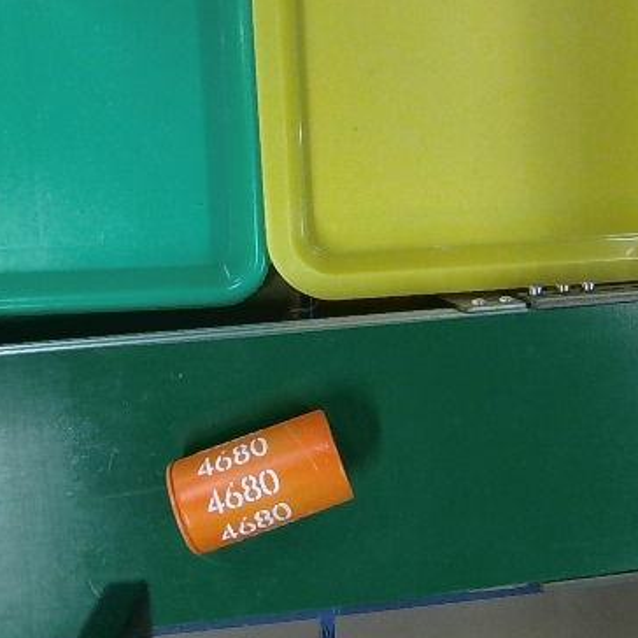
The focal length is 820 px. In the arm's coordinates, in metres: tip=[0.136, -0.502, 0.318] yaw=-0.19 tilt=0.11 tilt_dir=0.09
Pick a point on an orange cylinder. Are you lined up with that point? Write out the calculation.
Orange cylinder: pixel (269, 477)
Where the gripper would land: (303, 378)
Error right in the picture ~ -0.020 m
Error up in the picture ~ -0.041 m
Picture right, in the arm's axes = (cos(yaw), sin(yaw)) = (cos(-0.19), sin(-0.19)) = (0.982, -0.189)
Picture up, in the arm's axes = (-sin(yaw), cos(yaw)) = (0.189, 0.982)
Move = error right * picture right + error up * picture up = -0.020 * (0.982, -0.189) + (-0.041) * (0.189, 0.982) = (-0.027, -0.036) m
Goal = tip + move = (0.136, -0.502) + (-0.027, -0.036) = (0.109, -0.538) m
Distance to move = sqrt((-0.027)**2 + (-0.036)**2) = 0.045 m
Lined up (within 0.02 m)? 0.045 >= 0.02, so no
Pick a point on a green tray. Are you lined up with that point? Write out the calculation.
Green tray: pixel (11, 74)
Where the gripper would land: (303, 378)
Error right in the picture ~ -0.149 m
Error up in the picture ~ 0.161 m
Picture right, in the arm's axes = (cos(yaw), sin(yaw)) = (cos(-0.19), sin(-0.19)) = (0.982, -0.189)
Picture up, in the arm's axes = (-sin(yaw), cos(yaw)) = (0.189, 0.982)
Move = error right * picture right + error up * picture up = -0.149 * (0.982, -0.189) + 0.161 * (0.189, 0.982) = (-0.116, 0.186) m
Goal = tip + move = (0.136, -0.502) + (-0.116, 0.186) = (0.020, -0.316) m
Distance to move = sqrt((-0.116)**2 + 0.186**2) = 0.219 m
Lined up (within 0.02 m)? 0.219 >= 0.02, so no
